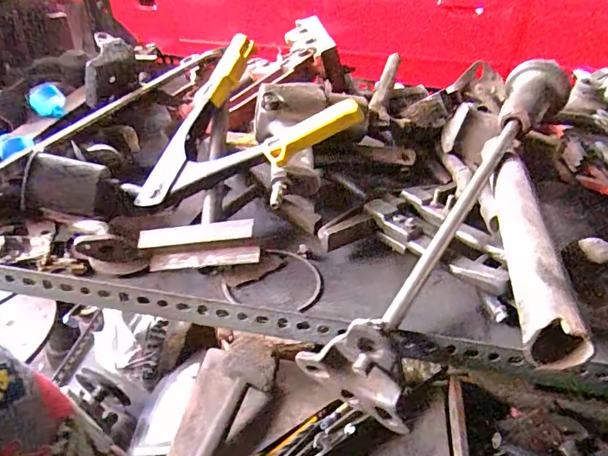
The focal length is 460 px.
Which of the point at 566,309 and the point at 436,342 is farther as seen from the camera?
the point at 436,342

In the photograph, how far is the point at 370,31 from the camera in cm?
185.3

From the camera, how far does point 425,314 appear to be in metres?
0.455

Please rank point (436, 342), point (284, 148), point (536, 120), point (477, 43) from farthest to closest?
point (477, 43) → point (536, 120) → point (284, 148) → point (436, 342)

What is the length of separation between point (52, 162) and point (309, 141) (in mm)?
275

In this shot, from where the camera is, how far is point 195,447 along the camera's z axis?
2.176 feet

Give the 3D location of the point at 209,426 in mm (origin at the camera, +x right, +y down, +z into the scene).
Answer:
(-140, 293, 688)

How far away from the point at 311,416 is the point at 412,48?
1.592 meters

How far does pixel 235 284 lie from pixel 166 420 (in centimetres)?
44.6

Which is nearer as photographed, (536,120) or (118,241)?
(118,241)

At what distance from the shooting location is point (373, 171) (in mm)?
640

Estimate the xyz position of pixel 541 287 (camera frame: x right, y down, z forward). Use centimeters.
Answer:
(17.9, 4.5, 35.0)

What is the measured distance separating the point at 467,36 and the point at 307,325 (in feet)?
5.624

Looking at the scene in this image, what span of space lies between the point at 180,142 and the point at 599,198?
560 millimetres

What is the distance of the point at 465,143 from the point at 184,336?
60.9 cm

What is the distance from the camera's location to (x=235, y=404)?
710mm

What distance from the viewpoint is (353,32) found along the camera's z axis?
1.867 m

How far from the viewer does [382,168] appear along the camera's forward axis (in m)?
0.638

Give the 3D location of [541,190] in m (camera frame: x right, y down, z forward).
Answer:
(0.339, -0.053, 0.662)

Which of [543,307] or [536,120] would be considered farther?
[536,120]

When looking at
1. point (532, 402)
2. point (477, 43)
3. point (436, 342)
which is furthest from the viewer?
point (477, 43)

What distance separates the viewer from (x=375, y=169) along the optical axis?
2.095ft

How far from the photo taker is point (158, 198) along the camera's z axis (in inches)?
19.91
